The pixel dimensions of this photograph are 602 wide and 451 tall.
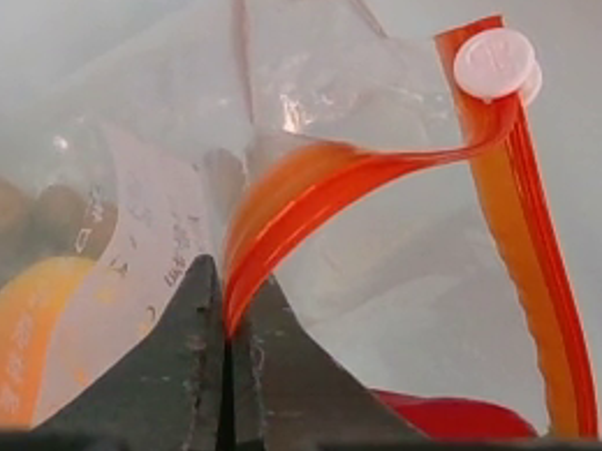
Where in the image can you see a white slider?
(496, 63)

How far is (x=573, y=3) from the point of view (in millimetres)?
459

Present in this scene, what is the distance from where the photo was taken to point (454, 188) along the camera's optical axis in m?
0.395

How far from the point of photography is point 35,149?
0.340 metres

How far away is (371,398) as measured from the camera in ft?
0.297

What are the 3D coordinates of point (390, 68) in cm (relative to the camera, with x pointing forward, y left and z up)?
(40.3, -3.9, 7.2)

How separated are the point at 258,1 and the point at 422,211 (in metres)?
0.116

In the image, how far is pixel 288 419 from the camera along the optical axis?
83 millimetres

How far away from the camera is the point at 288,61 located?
1.263 ft

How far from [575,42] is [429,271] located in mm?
152

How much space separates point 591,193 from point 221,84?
0.183 meters

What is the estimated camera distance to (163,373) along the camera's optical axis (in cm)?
9.4

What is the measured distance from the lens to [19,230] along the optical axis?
0.325m

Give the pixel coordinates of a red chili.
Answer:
[464,417]

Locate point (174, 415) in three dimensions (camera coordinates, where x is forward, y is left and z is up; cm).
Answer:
(8.3, 1.2, -1.7)
